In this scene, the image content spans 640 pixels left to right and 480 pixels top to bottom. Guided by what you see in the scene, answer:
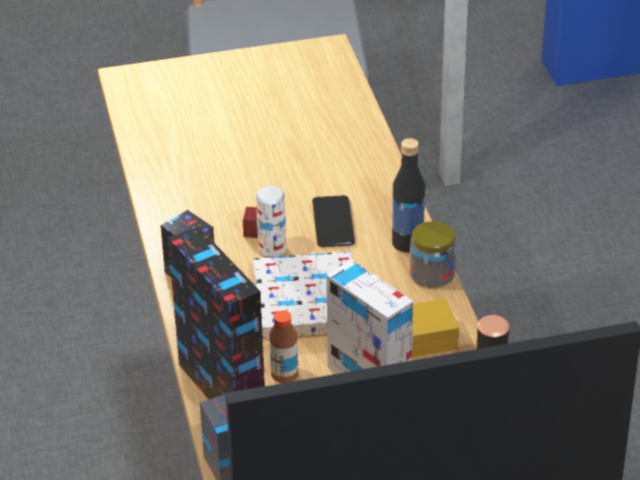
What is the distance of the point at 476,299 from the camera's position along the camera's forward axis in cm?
455.3

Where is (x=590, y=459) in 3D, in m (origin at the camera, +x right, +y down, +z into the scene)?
(0.384, 0.312, 2.597)

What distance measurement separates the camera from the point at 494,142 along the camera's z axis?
16.614 ft

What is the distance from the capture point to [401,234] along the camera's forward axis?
11.128ft

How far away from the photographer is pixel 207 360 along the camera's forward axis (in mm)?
3052

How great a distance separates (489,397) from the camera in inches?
97.19

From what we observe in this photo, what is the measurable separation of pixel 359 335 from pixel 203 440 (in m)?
0.313

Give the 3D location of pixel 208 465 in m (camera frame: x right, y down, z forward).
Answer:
(-0.183, 0.370, 2.998)

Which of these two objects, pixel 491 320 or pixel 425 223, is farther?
pixel 425 223

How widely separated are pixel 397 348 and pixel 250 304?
277 mm

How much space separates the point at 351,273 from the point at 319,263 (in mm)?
313

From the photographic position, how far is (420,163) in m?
4.994

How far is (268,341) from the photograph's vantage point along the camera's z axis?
323.1 centimetres

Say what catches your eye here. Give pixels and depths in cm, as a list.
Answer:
- bottle (283, 348): 309.7 cm

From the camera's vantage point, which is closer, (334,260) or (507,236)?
(334,260)

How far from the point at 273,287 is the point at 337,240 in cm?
19.7

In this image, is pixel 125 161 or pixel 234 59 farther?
pixel 234 59

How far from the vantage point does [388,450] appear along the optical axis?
8.158ft
